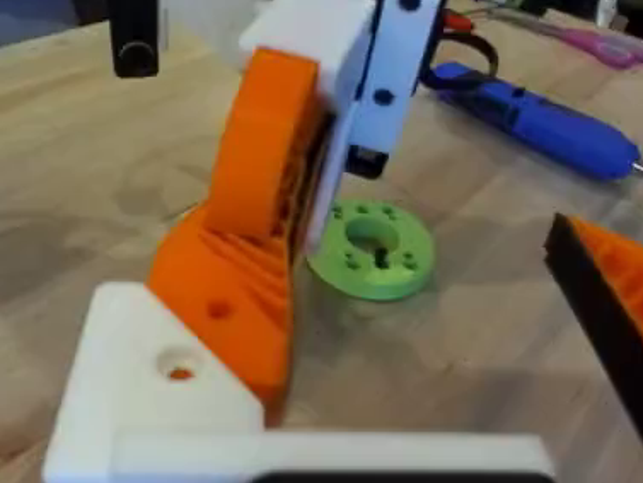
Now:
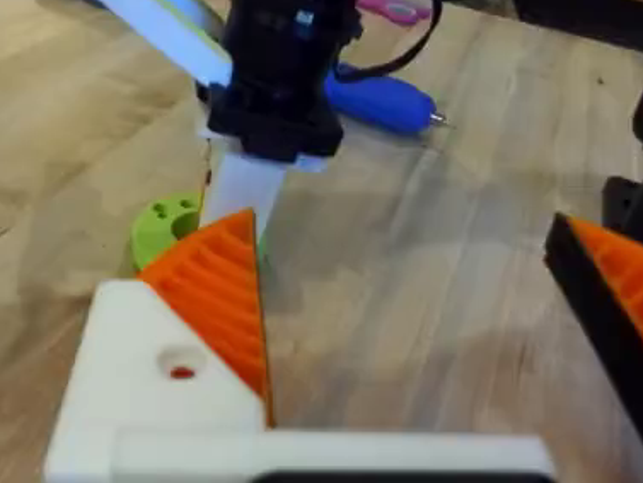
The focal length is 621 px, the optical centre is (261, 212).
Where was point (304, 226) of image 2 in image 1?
[476, 252]
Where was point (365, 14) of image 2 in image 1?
[575, 52]
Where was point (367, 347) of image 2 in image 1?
[526, 384]
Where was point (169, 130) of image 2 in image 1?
hidden
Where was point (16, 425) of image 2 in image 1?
hidden
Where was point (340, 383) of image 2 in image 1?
[492, 412]
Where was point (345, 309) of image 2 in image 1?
[507, 342]
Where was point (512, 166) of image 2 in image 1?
out of view
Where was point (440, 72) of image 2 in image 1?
out of view
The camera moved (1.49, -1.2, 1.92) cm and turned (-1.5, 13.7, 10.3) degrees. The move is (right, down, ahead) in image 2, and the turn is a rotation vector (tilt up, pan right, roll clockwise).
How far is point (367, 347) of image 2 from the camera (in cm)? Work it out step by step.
Same point in image 1: (526, 384)
Lens distortion: small
With the camera's turn undone = (526, 384) rotated by (1.5, -13.7, -10.3) degrees = (386, 321)
Shift in y = 321 - 347 = -26 px
Pixels from centre = 321 - 212 = 109 px
Depth = (focal length * move down - pixels from centre * move ahead) / shift = (621 * (-1.2) - 109 * 1.92) / (-26) = (-745.2 - 209.28) / (-26) = -954.48 / (-26) = 36.7 cm
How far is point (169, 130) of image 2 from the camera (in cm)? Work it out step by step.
Same point in image 1: hidden, so can't triangulate
Depth by eye: about 54.5 cm
